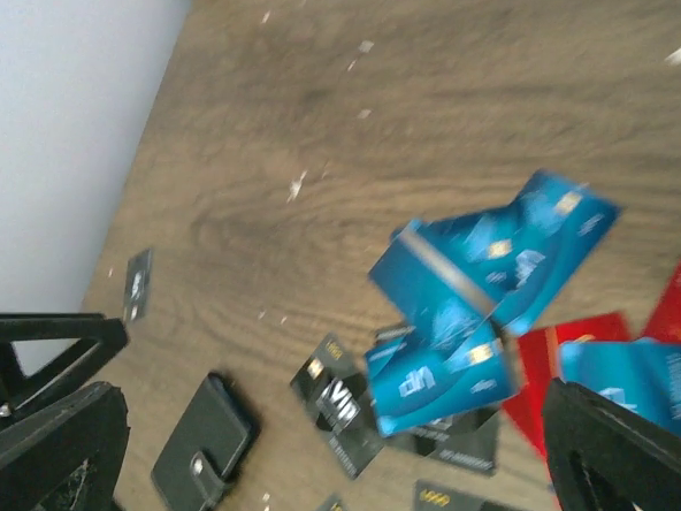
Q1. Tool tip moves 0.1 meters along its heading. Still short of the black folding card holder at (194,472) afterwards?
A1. Yes.

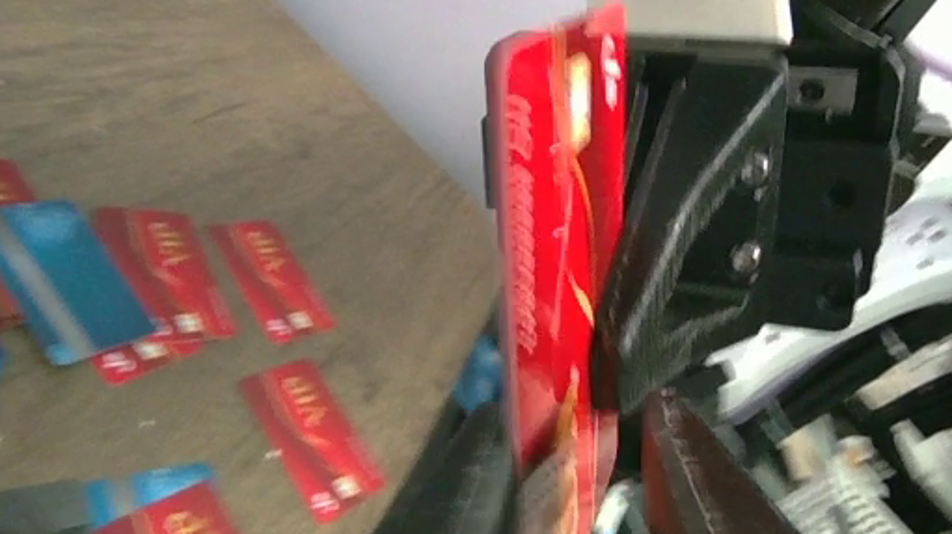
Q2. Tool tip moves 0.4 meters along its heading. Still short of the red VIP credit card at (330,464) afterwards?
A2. No.

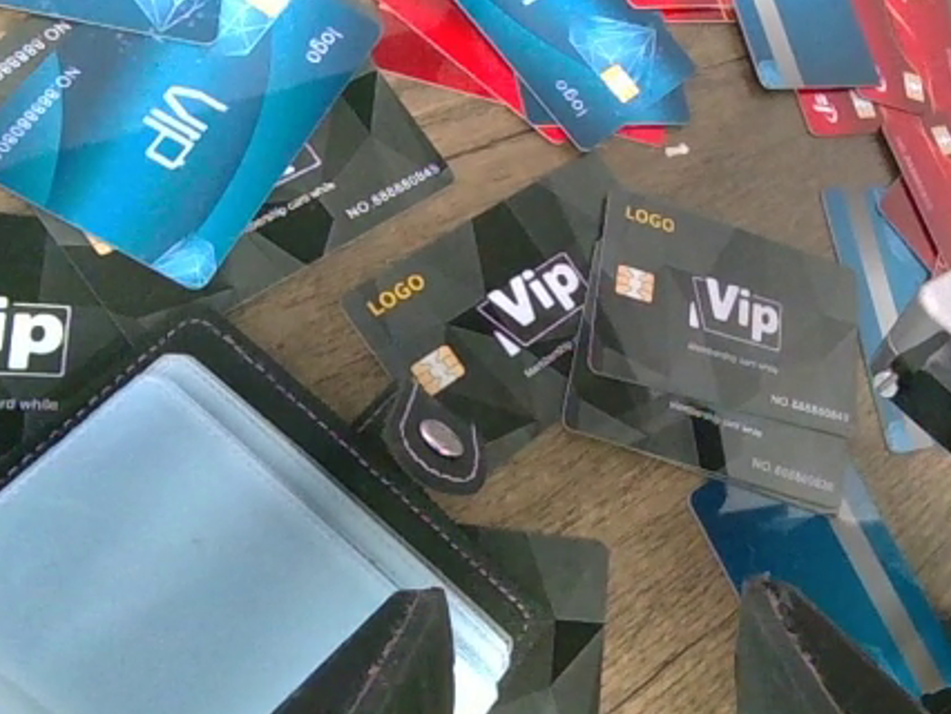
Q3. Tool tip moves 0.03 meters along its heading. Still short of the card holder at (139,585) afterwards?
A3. Yes.

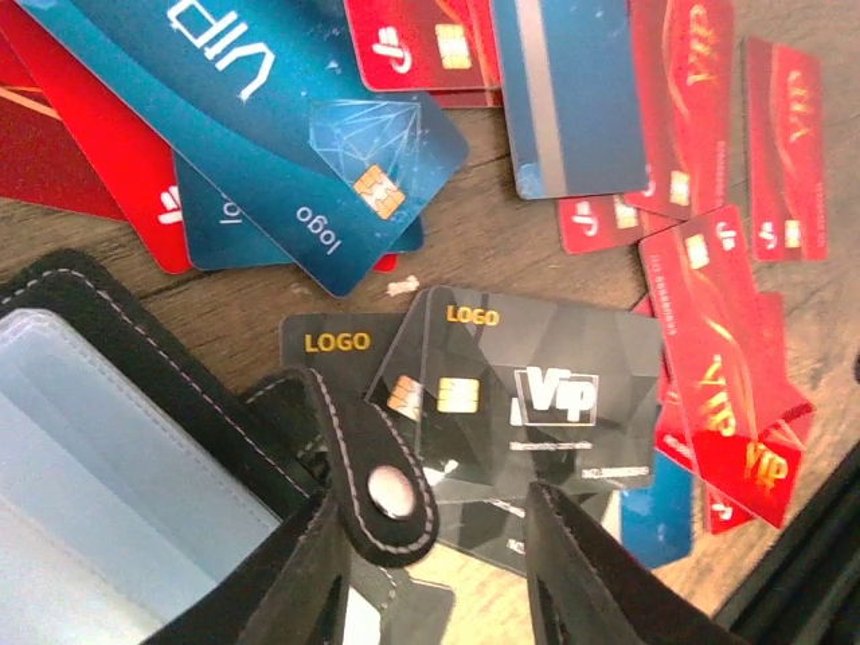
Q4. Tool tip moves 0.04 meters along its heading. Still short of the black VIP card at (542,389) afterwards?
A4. Yes.

